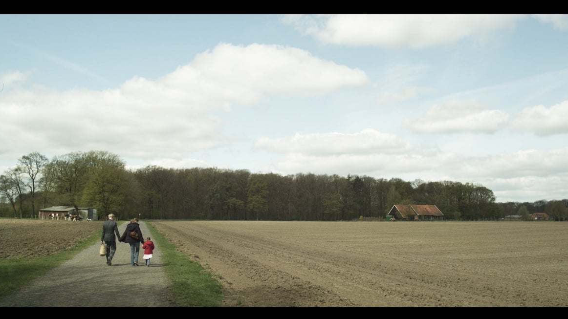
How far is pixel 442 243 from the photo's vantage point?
118 feet

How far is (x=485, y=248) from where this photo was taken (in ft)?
99.4

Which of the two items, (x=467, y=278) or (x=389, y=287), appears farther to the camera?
(x=467, y=278)

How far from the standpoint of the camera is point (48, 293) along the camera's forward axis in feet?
35.4

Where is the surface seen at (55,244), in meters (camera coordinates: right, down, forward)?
(-14.02, 5.26, 26.69)

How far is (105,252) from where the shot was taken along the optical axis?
56.7ft

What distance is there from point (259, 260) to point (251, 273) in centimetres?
472

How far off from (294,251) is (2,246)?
55.8 ft

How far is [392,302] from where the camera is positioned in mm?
11198

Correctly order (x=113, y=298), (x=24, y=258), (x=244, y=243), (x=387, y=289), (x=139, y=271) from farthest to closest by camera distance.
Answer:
(x=244, y=243)
(x=24, y=258)
(x=139, y=271)
(x=387, y=289)
(x=113, y=298)

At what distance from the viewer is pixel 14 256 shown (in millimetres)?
20248

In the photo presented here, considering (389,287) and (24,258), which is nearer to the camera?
(389,287)

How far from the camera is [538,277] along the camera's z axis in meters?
16.9

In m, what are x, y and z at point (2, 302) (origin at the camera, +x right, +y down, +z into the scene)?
(-6.24, 3.17, 9.61)

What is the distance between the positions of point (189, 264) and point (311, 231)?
3901cm

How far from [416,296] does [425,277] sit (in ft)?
14.4

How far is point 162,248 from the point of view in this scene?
26157 millimetres

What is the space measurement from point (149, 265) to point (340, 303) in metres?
9.65

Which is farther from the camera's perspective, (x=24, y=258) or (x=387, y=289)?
(x=24, y=258)

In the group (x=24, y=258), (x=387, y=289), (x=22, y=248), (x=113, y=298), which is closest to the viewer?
(x=113, y=298)

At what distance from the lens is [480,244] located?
3421 cm

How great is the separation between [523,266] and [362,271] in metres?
8.59

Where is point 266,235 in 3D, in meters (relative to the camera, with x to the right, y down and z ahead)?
(-1.79, 7.80, 44.78)
